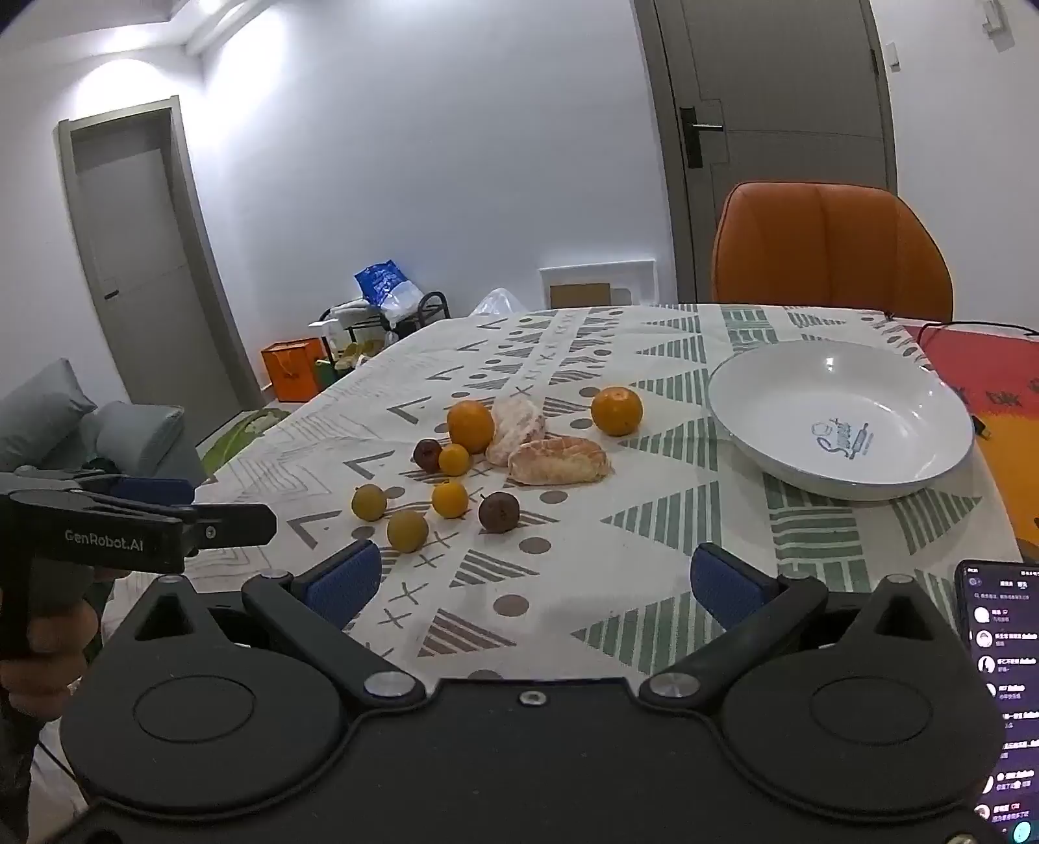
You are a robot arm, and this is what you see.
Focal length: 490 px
> Grasp planning: width of the dark brown wrinkled fruit located at (499, 511), in inches? Round it.
1 inch
> For the log: distance between the dark brown wrinkled fruit located at (499, 511) and the patterned cloth located at (586, 590)?
a) 3 inches
b) 12 inches
c) 7 inches
d) 5 inches
a
